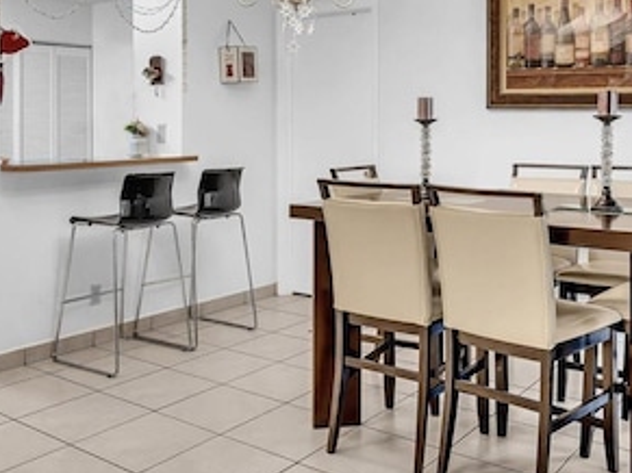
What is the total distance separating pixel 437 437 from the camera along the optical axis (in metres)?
3.06

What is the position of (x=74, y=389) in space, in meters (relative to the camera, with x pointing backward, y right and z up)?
(-3.75, -1.12, -0.71)

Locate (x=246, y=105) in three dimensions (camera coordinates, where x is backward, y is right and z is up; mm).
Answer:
(-5250, -472, 918)

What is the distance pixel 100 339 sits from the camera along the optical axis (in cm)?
455

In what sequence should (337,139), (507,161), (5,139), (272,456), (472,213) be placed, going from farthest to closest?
(5,139)
(337,139)
(507,161)
(272,456)
(472,213)

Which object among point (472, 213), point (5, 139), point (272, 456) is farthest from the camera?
point (5, 139)

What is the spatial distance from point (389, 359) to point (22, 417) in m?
1.57

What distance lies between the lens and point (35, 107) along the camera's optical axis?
6879mm

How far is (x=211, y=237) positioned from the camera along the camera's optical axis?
16.9 feet

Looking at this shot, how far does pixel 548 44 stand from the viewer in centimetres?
412

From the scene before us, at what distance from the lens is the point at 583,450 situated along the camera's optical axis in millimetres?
2833

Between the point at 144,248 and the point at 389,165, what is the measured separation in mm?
1609

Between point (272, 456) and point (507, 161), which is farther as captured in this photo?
point (507, 161)

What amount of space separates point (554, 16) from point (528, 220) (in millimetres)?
2275

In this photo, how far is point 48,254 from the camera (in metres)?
4.26

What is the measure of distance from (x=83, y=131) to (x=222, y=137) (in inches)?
101

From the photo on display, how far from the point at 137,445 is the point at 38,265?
1.55 m

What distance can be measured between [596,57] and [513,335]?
7.18 ft

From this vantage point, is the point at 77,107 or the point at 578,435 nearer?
the point at 578,435

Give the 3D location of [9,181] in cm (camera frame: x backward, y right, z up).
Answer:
(-403, -156, 30)

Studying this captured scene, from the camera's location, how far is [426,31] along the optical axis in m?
4.63

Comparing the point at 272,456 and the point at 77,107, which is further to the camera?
the point at 77,107

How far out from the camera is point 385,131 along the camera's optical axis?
4880mm
